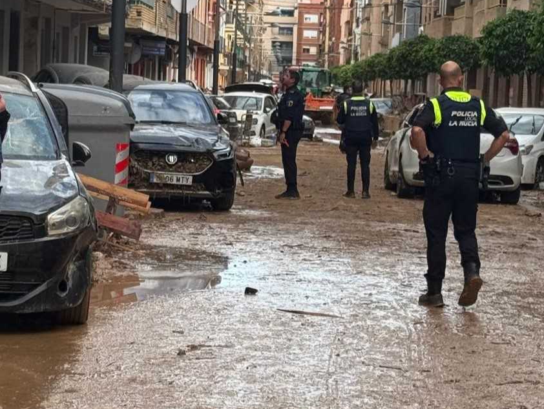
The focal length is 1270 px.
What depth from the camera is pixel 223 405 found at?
20.3ft

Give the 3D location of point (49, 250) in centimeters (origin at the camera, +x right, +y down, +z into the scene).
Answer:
(-135, 28, 770)

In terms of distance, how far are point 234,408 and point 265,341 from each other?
177cm

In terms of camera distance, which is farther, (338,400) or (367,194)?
(367,194)

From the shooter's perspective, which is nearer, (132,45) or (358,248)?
(358,248)

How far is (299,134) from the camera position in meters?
18.8

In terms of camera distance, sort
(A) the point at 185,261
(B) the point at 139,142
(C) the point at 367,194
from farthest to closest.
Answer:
1. (C) the point at 367,194
2. (B) the point at 139,142
3. (A) the point at 185,261

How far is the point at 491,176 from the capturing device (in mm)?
19376

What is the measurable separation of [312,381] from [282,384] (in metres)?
0.20

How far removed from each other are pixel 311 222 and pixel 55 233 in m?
8.07

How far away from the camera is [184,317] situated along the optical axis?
8.68 metres

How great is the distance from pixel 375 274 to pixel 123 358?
174 inches

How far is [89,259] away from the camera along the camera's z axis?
8.18m

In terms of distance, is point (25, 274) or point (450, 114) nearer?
point (25, 274)

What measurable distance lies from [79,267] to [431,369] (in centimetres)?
229

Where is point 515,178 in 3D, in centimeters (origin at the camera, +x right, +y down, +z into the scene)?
(371, -40, 1945)

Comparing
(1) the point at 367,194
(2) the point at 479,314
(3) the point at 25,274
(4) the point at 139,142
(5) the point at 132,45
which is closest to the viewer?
(3) the point at 25,274

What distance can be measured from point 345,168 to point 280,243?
1562 centimetres

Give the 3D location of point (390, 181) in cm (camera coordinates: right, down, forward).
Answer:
(199, -39, 2138)

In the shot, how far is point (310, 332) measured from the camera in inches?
325

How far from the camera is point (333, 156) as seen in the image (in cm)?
3415

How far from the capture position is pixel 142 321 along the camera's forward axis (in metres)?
8.44

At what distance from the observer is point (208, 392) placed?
6443mm
